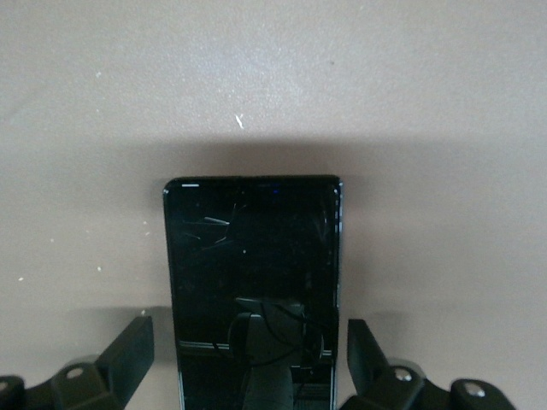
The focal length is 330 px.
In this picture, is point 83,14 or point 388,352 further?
point 388,352

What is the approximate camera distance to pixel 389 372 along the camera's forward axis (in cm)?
10.5

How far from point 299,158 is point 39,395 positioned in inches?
4.70

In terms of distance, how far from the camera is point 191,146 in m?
0.136

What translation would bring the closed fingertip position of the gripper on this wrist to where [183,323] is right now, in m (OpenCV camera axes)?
(-0.028, -0.011, -0.026)

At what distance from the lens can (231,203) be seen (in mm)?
126

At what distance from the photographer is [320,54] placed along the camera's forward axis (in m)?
0.127

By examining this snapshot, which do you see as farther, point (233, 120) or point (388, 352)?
point (388, 352)

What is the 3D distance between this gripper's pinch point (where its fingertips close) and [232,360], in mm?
26

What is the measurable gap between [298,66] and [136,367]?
0.446 feet

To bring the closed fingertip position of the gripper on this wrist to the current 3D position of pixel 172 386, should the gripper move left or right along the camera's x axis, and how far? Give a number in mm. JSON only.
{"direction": "left", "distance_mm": 40}

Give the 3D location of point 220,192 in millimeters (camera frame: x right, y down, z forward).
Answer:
(-21, -5, 125)

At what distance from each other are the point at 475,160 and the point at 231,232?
104mm

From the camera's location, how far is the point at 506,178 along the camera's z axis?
136mm

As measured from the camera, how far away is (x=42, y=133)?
0.136 m

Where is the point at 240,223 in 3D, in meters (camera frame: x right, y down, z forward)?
(-0.014, 0.007, 0.128)

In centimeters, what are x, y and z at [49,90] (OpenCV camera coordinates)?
(-9.1, -4.7, 13.2)

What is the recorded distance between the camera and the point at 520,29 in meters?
0.124

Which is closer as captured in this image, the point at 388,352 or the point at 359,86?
the point at 359,86

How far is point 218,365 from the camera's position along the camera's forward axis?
0.141 metres

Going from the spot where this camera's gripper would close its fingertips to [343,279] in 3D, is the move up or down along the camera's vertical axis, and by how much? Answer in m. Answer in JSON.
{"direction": "up", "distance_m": 0.027}

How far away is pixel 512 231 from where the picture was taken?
14.1 centimetres

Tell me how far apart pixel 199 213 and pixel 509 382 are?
0.544 feet

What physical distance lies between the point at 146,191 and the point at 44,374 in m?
0.108

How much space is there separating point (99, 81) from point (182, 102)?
3.4cm
